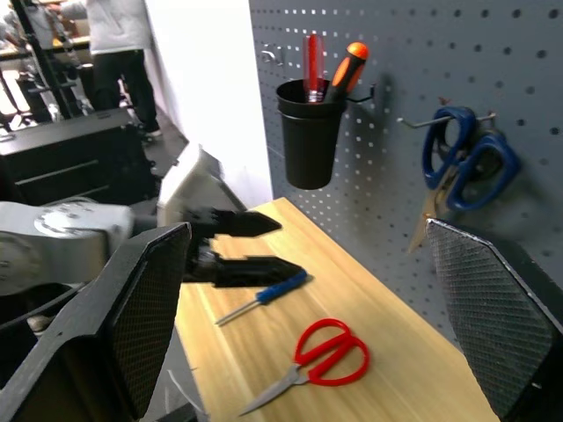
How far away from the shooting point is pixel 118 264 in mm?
73

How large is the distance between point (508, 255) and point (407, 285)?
455 millimetres

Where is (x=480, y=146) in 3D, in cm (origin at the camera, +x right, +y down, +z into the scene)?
(16.8, -5.3, 28.2)

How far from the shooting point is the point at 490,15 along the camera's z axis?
26.3cm

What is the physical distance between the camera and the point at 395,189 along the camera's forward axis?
1.432 feet

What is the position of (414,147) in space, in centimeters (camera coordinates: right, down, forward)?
(15.1, -6.9, 37.7)

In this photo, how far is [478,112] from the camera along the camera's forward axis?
0.967ft

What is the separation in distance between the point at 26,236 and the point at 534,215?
1.338 ft

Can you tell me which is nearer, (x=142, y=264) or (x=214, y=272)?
(x=142, y=264)

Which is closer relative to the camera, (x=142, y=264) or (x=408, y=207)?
(x=142, y=264)

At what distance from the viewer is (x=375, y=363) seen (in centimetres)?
40.8

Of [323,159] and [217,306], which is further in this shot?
[217,306]

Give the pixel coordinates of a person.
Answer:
(115,36)

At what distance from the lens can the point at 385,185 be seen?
1.476 ft

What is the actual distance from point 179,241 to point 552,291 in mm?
83

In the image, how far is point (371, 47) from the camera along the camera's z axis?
381mm

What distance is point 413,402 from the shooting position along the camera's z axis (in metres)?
0.364

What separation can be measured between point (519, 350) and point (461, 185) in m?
0.275

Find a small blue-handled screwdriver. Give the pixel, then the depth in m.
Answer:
(265, 296), 0.521 m
